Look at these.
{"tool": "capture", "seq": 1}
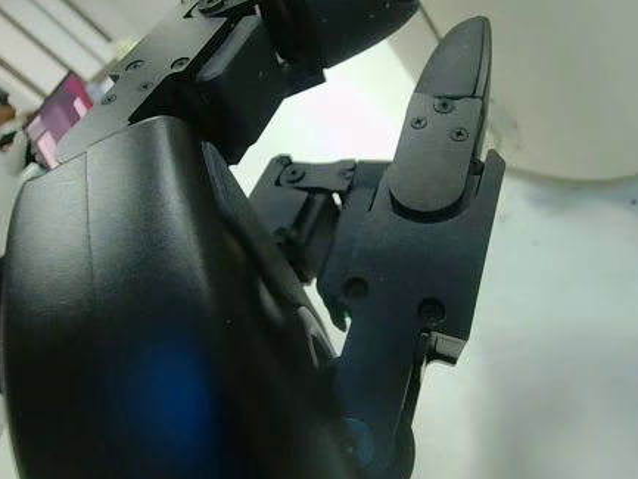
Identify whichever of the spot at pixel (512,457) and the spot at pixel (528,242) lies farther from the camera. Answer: The spot at pixel (528,242).
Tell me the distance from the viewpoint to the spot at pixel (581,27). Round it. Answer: It's roughly 12cm from the lens.
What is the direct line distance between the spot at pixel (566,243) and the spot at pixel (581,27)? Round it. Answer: About 7cm.
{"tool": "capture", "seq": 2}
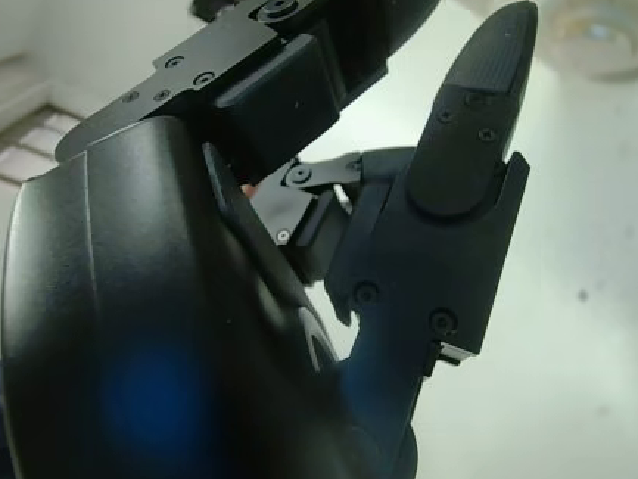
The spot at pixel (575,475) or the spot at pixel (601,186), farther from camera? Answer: The farther one is the spot at pixel (601,186).
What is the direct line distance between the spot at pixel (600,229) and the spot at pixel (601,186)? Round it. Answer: approx 2cm
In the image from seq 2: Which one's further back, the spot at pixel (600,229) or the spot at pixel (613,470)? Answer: The spot at pixel (600,229) is the farther one.
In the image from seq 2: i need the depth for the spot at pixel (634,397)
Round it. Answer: It's about 13cm away.
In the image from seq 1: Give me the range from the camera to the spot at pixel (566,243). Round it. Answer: It's 15cm away.
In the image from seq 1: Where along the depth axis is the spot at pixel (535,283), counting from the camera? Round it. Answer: The depth is 15cm.
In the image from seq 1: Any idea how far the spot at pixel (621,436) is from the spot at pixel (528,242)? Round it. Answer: 8cm or so.
